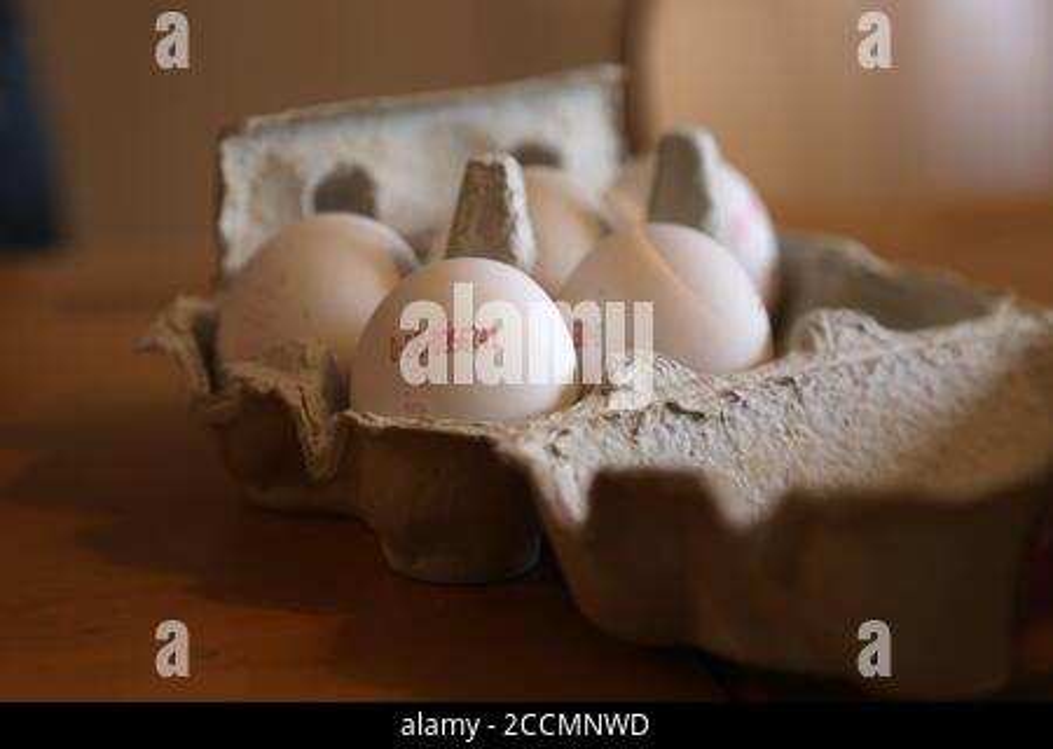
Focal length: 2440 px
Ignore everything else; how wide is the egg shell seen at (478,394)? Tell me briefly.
Best guess: 0.043 metres.
